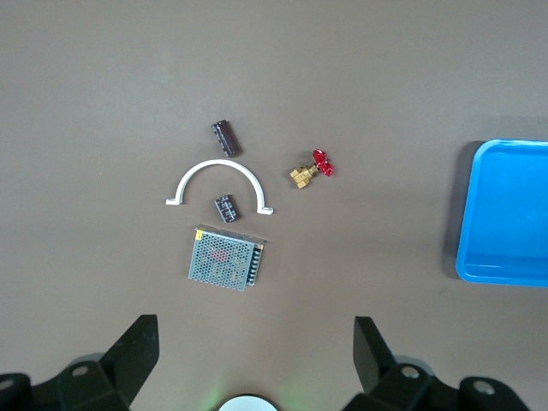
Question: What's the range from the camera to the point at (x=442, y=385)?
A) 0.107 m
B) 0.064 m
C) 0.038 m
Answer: A

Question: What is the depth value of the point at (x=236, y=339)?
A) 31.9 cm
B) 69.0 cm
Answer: B

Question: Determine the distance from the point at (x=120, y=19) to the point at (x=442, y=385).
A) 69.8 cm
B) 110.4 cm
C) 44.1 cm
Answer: A

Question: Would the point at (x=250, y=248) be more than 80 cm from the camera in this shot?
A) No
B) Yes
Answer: A

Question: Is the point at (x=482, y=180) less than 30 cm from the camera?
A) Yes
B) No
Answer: B

